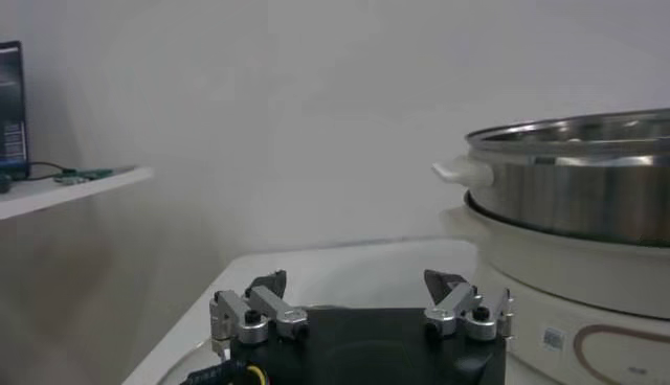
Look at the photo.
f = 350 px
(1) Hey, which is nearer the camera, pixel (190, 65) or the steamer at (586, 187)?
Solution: Between pixel (190, 65) and the steamer at (586, 187), the one more in the foreground is the steamer at (586, 187).
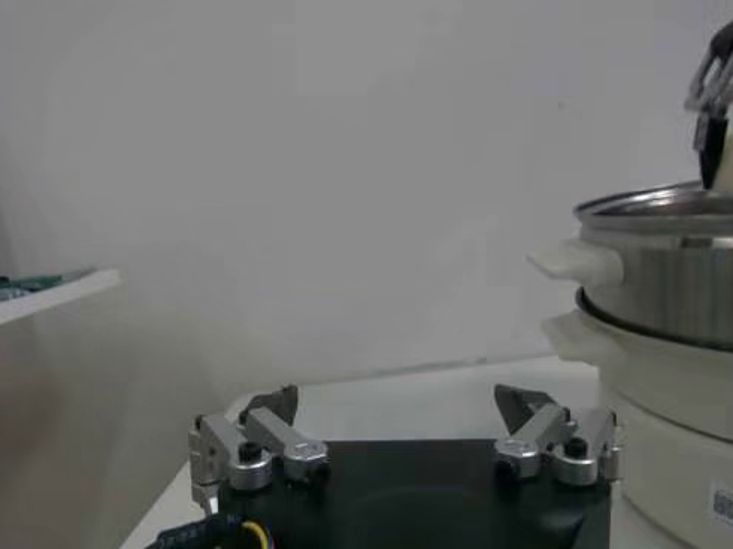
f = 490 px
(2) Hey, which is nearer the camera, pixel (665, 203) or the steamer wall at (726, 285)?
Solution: Between pixel (665, 203) and the steamer wall at (726, 285), the one more in the foreground is the steamer wall at (726, 285).
